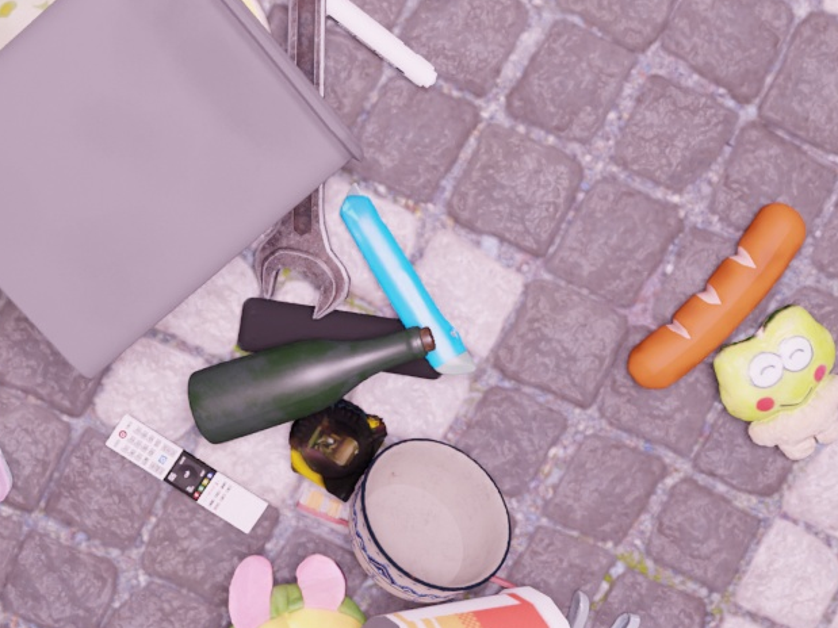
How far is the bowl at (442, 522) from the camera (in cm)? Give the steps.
Edges: (429, 439), (429, 604)
True size across the line of sight ≈ 11.8 cm
Size in the image = 604 − 439 = 165 px
Focal length ≈ 1240 px
Distance from the camera = focal length × true size ÷ size in the image = 1240 × 11.8 ÷ 165 = 88.7 cm
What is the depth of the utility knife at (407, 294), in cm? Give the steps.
Edges: (344, 198), (461, 374)
True size across the line of sight ≈ 15.0 cm
Size in the image = √((461 − 344)² + (374 − 198)²) = 211 px
Distance from the camera = focal length × true size ÷ size in the image = 1240 × 15.0 ÷ 211 = 88.2 cm
